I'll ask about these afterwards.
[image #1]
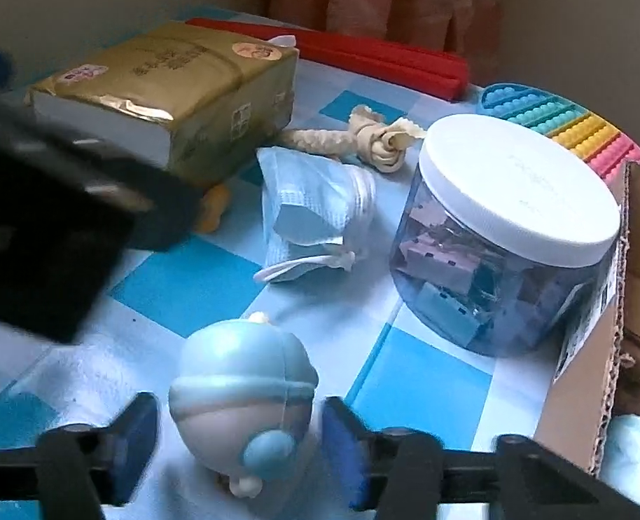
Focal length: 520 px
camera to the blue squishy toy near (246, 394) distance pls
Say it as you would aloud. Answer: Thirteen centimetres
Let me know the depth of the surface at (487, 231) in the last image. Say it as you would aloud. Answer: Nineteen centimetres
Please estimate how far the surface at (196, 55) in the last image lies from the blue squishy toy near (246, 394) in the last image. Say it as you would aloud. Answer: Twenty centimetres
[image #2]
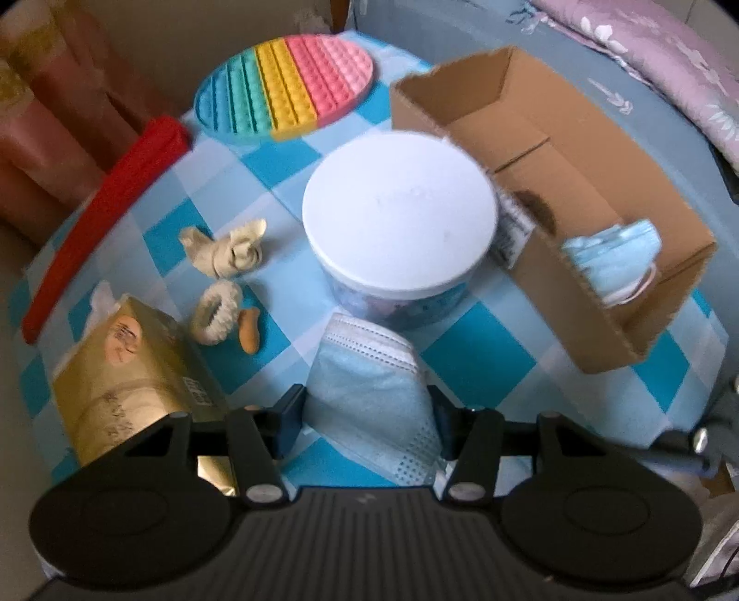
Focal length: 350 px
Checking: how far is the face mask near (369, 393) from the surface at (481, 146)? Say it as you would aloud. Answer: Twenty-two centimetres
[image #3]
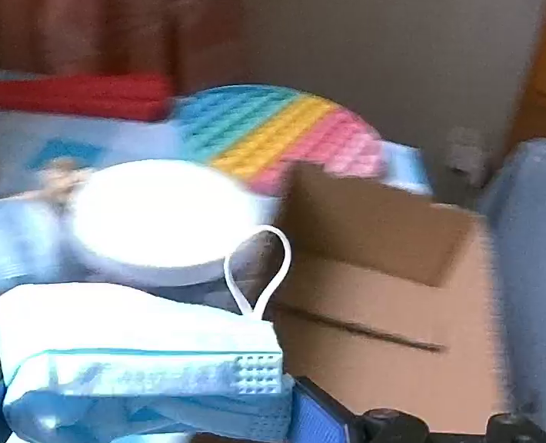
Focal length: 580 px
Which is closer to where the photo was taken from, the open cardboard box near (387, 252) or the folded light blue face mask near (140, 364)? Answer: The folded light blue face mask
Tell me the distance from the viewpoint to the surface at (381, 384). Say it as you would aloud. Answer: Thirty-one centimetres
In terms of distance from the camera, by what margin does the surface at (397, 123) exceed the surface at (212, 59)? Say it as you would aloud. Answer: Twenty-one centimetres
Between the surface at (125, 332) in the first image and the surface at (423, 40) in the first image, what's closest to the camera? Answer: The surface at (125, 332) in the first image
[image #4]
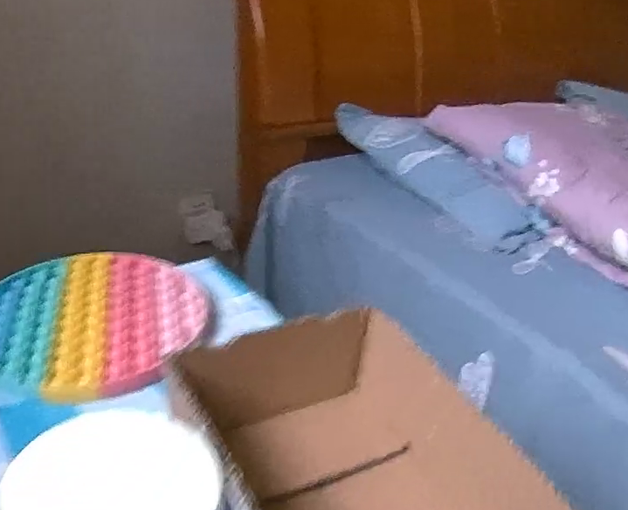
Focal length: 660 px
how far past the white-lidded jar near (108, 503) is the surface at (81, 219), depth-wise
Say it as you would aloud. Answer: Ninety-three centimetres
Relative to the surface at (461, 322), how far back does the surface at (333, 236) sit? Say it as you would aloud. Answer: Twenty centimetres
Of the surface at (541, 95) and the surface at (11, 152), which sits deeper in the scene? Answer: The surface at (541, 95)
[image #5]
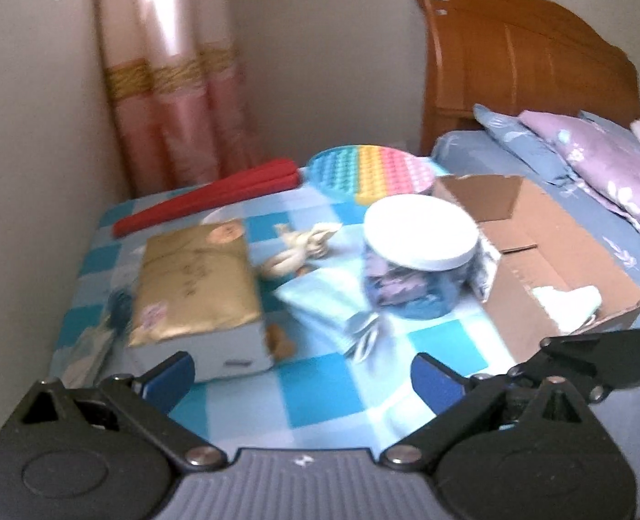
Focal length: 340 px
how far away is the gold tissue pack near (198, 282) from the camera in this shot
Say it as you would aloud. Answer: Twenty-three centimetres
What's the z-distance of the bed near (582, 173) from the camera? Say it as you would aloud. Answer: Seventy-one centimetres
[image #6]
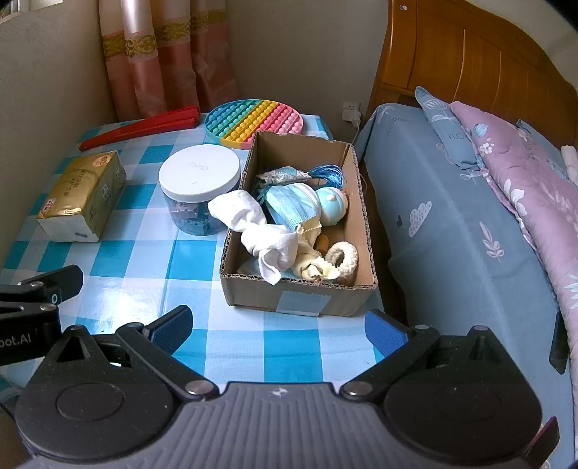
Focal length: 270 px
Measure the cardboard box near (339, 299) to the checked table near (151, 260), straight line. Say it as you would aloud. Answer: Twenty-one centimetres
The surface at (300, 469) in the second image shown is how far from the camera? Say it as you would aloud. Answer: Eighteen centimetres
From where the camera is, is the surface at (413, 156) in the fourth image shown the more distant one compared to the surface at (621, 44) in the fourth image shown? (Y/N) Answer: N
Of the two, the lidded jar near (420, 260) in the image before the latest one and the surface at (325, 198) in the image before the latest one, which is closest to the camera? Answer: The lidded jar near (420, 260) in the image before the latest one
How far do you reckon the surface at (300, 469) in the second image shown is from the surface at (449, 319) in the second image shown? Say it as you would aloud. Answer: Thirteen centimetres
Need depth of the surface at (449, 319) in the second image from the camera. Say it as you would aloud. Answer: Twenty-one centimetres
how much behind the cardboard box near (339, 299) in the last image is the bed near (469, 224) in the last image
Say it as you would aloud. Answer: Thirty centimetres
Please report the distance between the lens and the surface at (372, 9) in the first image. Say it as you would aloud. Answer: Fifty-three centimetres
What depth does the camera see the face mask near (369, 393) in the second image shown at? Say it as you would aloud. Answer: Twelve centimetres
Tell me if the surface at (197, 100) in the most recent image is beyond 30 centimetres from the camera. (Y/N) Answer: Y
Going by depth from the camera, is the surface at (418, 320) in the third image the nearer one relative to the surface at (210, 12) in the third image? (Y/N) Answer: Y
